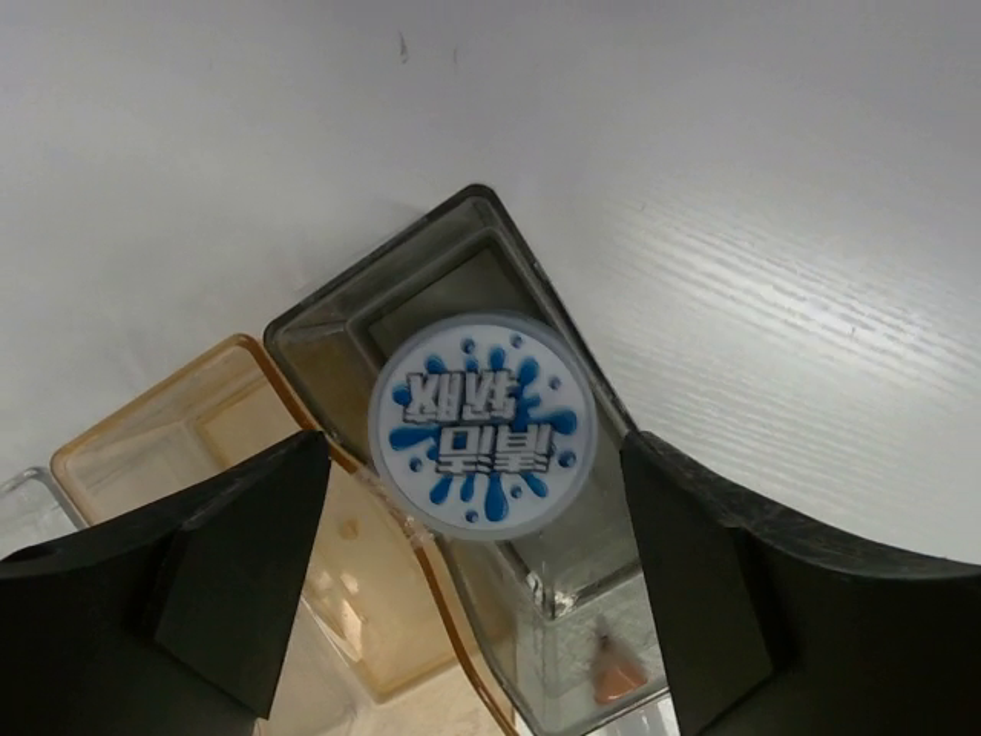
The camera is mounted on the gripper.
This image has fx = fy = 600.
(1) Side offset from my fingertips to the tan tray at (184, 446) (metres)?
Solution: Probably 0.117 metres to the left.
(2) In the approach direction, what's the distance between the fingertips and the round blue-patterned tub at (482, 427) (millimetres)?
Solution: About 11 millimetres along the axis.
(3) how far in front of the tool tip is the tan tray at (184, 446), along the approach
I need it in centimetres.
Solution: About 4.6 centimetres along the axis.
